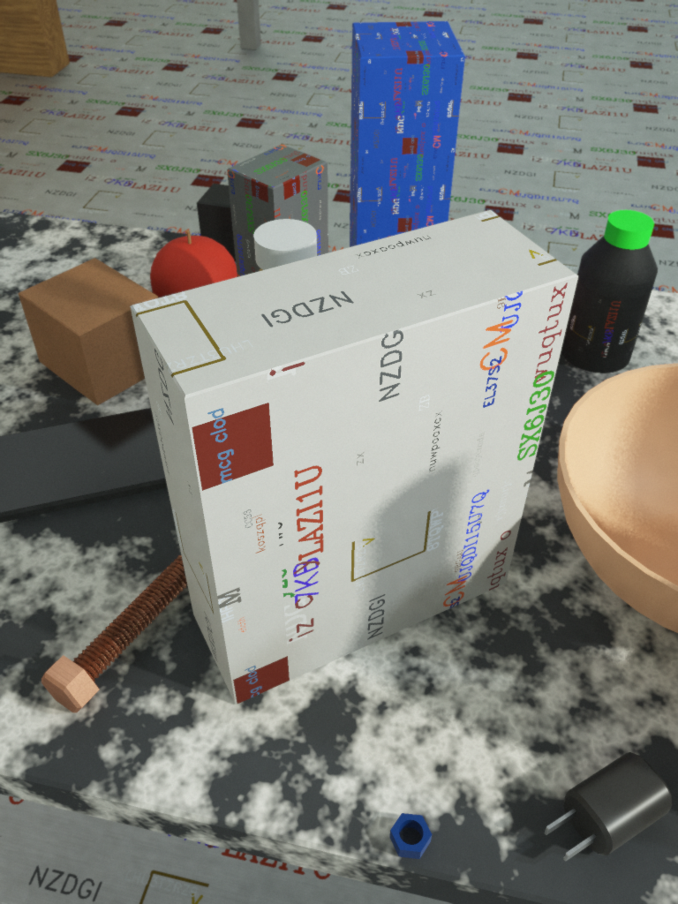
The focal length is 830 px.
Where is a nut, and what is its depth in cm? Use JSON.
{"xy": [416, 824], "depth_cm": 37.3}
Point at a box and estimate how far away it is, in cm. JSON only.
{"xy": [352, 436], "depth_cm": 33.1}
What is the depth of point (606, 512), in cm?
49.9
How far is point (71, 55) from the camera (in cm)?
281.8
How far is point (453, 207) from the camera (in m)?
2.049
